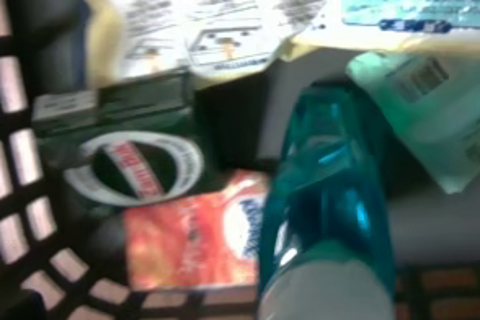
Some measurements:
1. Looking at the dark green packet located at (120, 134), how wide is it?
6.5 centimeters
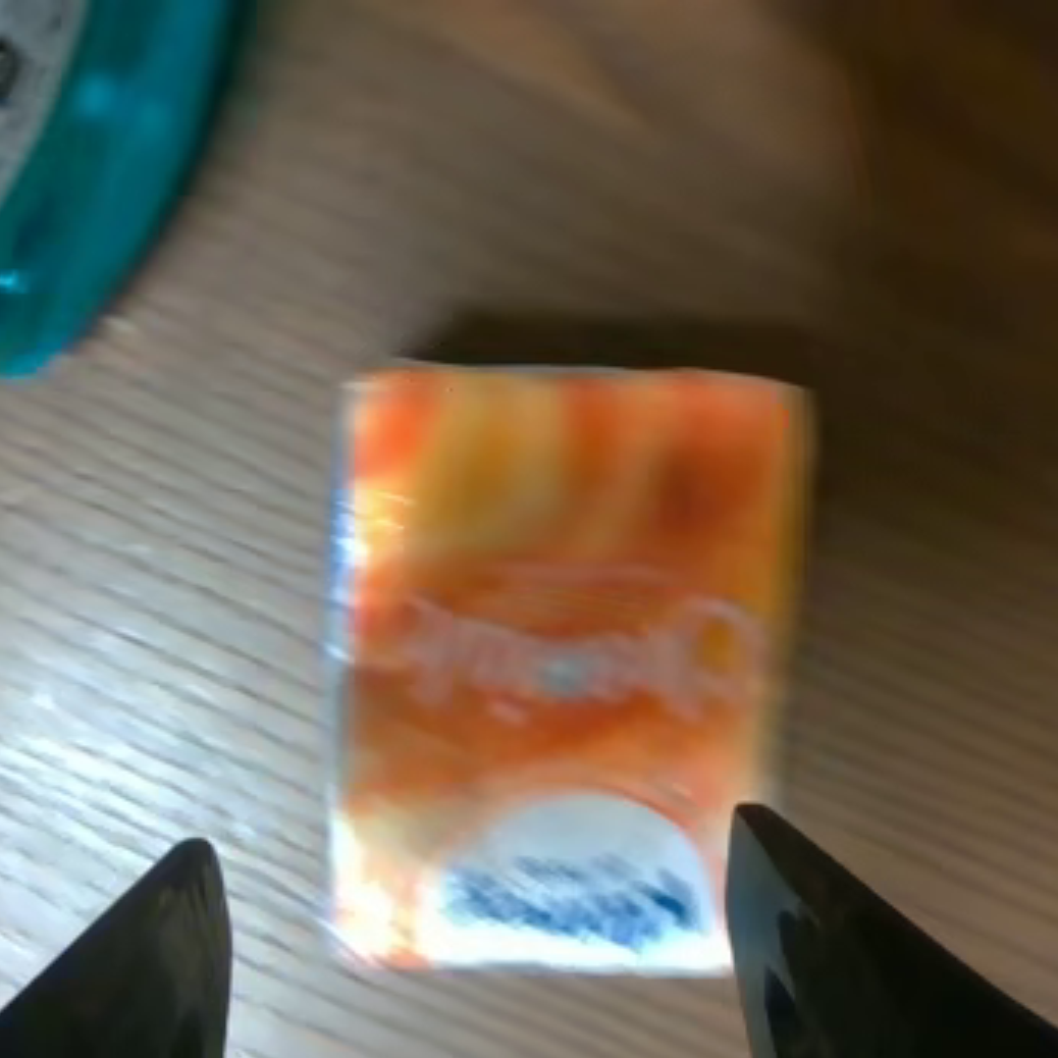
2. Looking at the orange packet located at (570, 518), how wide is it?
5.0 centimeters
